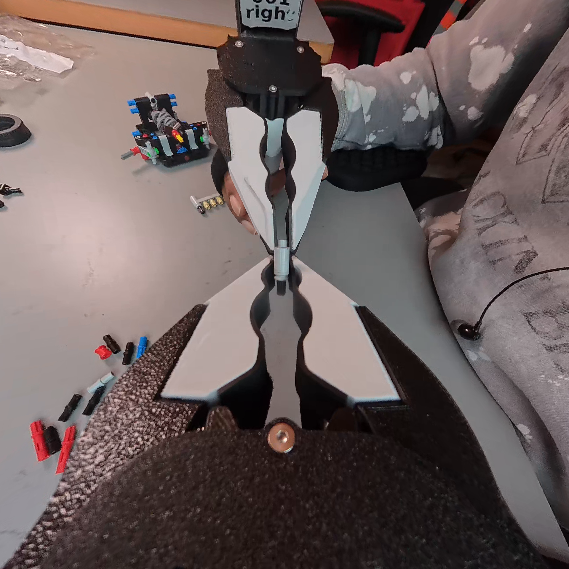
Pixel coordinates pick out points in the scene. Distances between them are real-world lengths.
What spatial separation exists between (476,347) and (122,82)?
1.877 ft

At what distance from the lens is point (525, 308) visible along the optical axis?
0.584 feet

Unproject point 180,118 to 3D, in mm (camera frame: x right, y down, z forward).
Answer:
(-149, -238, 341)

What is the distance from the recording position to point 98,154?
28.2cm

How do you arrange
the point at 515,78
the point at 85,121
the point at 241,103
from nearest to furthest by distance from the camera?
the point at 241,103, the point at 515,78, the point at 85,121

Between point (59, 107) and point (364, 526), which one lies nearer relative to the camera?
point (364, 526)

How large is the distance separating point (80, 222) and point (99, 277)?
0.071 m

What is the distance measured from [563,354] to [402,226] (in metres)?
0.180

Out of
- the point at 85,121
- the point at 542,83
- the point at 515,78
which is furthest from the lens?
the point at 85,121

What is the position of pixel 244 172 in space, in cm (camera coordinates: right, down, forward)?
(-2.5, -7.1, 15.2)

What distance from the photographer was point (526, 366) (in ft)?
0.566

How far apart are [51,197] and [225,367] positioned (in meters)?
0.300

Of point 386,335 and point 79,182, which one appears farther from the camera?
point 79,182

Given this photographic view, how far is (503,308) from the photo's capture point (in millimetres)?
189

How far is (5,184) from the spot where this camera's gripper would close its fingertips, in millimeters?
298

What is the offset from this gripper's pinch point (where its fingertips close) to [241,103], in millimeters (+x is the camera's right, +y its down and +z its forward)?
(-30, -109, 10)

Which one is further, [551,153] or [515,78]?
[515,78]

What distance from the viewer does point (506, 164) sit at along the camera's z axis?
20.6cm

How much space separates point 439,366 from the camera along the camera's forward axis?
0.206 metres

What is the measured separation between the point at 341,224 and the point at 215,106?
17.0 cm

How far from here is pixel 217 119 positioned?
15.8 centimetres

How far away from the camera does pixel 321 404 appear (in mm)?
72

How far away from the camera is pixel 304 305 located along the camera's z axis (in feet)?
0.332

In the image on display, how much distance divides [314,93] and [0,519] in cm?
32.1

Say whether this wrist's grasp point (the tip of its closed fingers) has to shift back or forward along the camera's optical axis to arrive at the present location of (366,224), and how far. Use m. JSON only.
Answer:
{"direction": "forward", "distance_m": 0.130}

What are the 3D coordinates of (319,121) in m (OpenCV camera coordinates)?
(0.024, -0.113, 0.166)

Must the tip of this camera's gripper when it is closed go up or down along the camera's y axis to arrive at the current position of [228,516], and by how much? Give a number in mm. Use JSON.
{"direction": "down", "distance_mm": 54}
